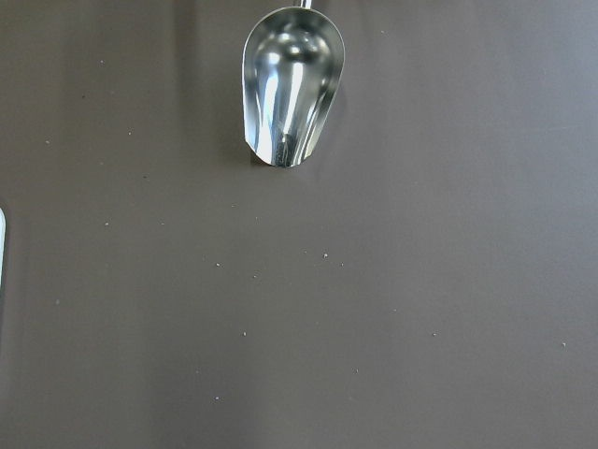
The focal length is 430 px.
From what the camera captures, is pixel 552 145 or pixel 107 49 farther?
pixel 107 49

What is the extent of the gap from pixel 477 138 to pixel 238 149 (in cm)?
23.7

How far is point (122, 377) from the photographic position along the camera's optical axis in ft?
1.278

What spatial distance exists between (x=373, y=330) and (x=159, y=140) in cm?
28.1

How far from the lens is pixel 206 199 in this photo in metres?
0.423

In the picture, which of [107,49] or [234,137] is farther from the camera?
[107,49]

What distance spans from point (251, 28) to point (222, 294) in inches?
11.13

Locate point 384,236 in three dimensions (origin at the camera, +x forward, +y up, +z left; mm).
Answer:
(409, -12, -80)

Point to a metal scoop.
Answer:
(289,83)

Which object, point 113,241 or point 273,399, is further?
point 113,241

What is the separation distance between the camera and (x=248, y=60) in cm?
41.3

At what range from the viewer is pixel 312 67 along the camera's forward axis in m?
0.424

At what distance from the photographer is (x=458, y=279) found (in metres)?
0.398

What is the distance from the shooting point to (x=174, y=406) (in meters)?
0.383

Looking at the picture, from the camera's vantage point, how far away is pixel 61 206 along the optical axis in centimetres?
42.7

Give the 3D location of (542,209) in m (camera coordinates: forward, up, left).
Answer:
(0.409, 0.013, -0.229)

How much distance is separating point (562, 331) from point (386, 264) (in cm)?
16.5

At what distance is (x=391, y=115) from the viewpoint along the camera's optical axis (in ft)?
1.428
